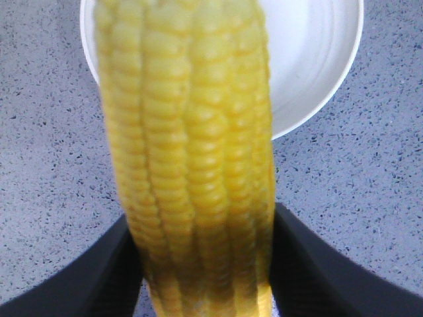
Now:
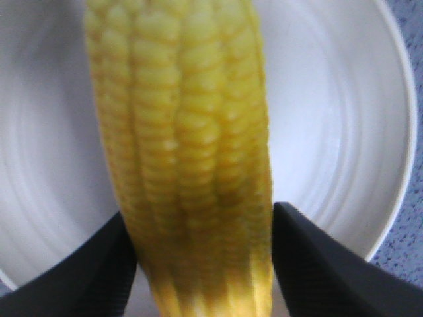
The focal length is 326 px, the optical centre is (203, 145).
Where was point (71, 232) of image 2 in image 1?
hidden
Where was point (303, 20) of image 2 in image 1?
out of view
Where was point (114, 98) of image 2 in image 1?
moved
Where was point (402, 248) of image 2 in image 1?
[388, 111]
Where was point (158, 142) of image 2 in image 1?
moved
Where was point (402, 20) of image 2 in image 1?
out of view
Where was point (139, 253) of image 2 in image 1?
on the gripper
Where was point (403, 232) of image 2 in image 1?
[387, 97]
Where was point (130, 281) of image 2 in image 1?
on the gripper
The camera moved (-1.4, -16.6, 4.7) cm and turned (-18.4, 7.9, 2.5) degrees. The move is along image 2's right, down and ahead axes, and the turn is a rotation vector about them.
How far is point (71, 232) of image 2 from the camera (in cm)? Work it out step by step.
Same point in image 1: hidden, so can't triangulate
Estimated depth ≈ 16.8 cm
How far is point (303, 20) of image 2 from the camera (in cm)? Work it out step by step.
Same point in image 1: out of view, so can't triangulate
Estimated depth ≈ 14.3 cm
